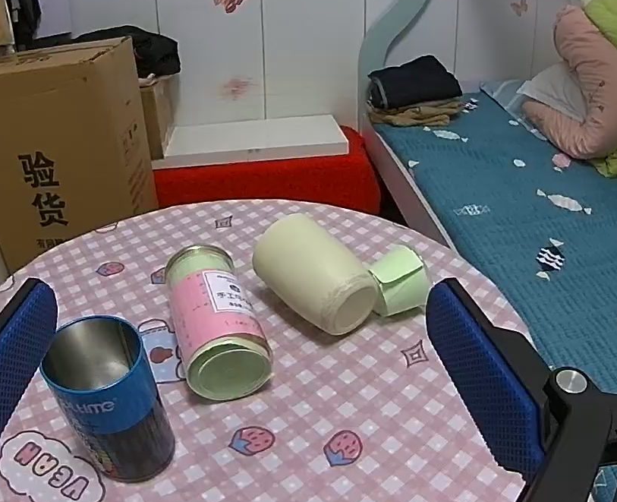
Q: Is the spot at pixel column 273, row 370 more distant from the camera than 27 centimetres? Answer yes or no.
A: Yes.
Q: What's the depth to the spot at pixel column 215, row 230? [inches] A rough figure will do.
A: 23 inches.
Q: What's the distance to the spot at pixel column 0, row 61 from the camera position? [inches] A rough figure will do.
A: 41 inches.
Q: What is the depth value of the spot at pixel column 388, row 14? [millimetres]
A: 1608 millimetres.
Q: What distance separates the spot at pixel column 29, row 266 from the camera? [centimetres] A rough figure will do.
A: 50 centimetres.
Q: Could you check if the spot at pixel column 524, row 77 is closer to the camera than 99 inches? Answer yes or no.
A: Yes.
